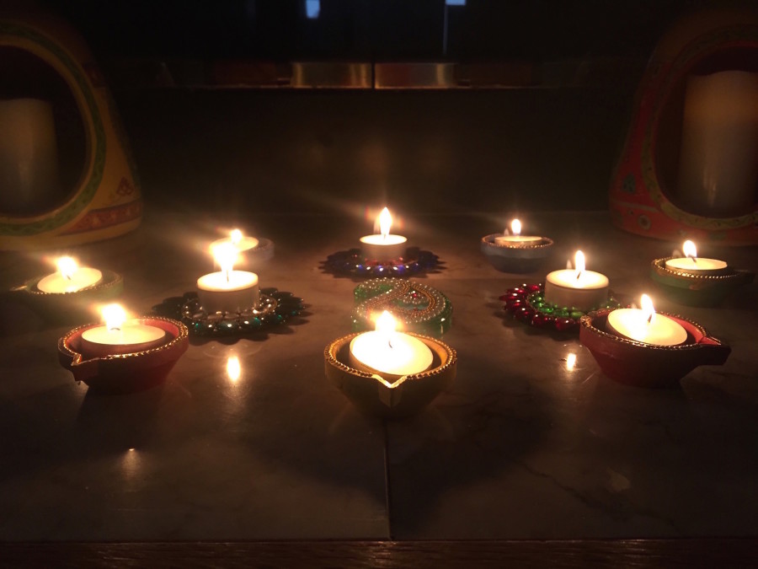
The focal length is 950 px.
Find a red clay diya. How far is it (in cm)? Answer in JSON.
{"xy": [648, 355], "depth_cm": 46.0}
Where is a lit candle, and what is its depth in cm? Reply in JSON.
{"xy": [120, 335], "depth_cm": 47.7}
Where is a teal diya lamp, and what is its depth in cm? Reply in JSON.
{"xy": [696, 278], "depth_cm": 58.4}
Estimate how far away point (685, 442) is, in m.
0.435
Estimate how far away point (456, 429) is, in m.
0.446
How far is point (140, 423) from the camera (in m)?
0.450
